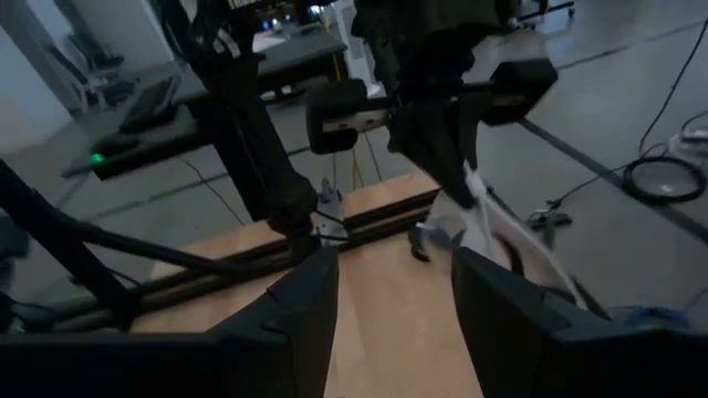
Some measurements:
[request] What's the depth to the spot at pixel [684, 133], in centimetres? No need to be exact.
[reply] 185 centimetres
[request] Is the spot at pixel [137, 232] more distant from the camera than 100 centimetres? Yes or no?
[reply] Yes
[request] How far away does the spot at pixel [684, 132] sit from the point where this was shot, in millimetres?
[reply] 1846 millimetres
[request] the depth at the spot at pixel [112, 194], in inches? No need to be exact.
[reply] 118 inches
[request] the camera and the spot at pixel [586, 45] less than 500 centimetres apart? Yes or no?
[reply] Yes
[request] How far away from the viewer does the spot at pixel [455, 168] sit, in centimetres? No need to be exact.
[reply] 25 centimetres
